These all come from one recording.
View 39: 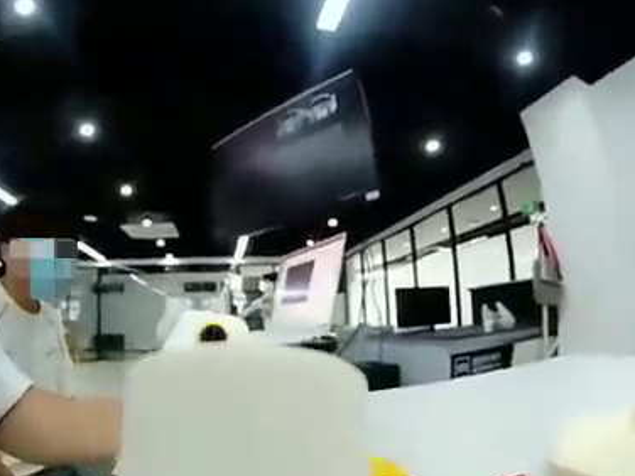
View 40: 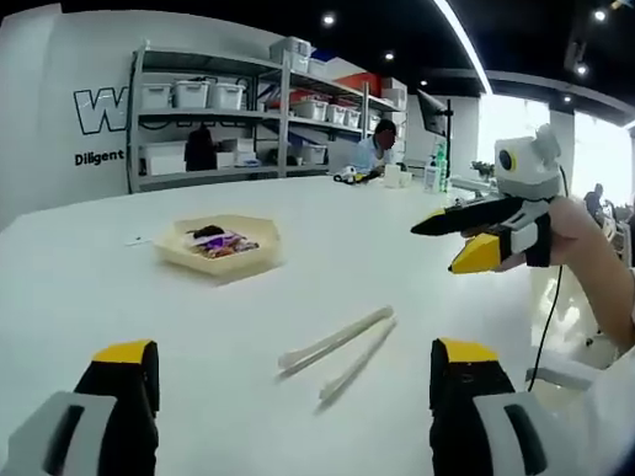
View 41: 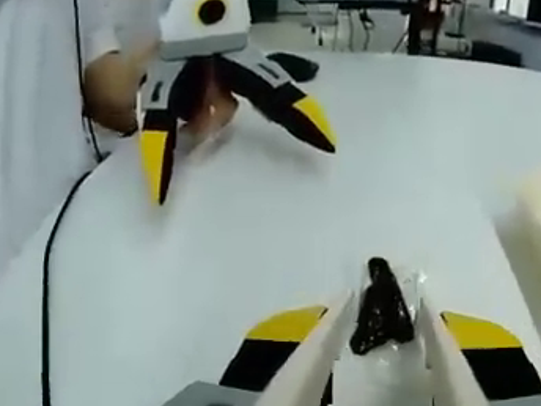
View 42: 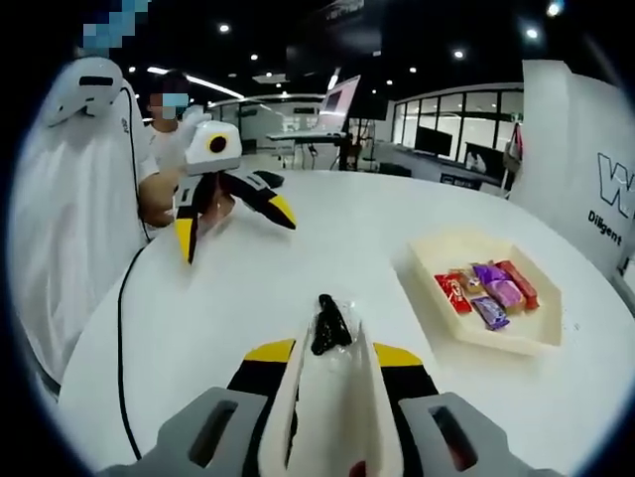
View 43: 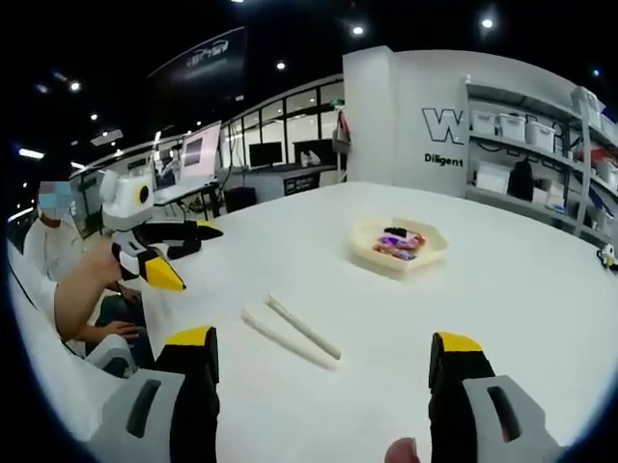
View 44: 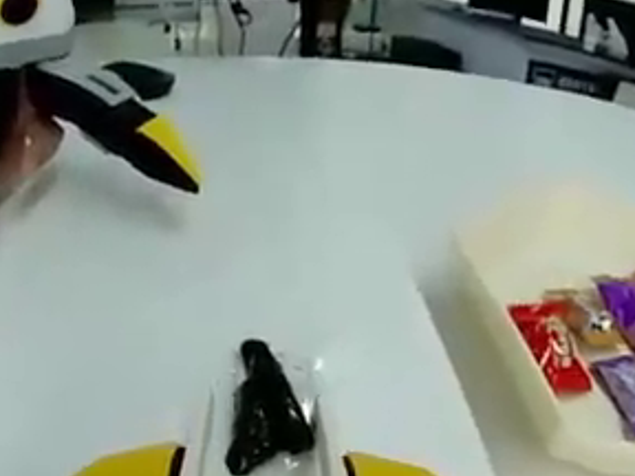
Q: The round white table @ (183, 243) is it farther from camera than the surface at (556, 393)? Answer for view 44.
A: Yes
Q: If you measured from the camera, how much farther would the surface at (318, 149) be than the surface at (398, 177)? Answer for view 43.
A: The gap is 0.43 meters.
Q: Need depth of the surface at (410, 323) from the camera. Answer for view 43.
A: Maybe 0.23 meters.
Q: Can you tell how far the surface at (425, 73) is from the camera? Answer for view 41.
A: 0.49 meters or so.
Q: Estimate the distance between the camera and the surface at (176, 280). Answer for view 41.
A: Looks like 0.18 meters.
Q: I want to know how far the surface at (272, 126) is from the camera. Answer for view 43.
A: 4.55 meters or so.
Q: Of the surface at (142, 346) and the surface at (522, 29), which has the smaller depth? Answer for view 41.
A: the surface at (142, 346)
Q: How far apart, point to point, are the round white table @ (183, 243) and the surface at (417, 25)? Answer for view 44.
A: About 3.32 meters.
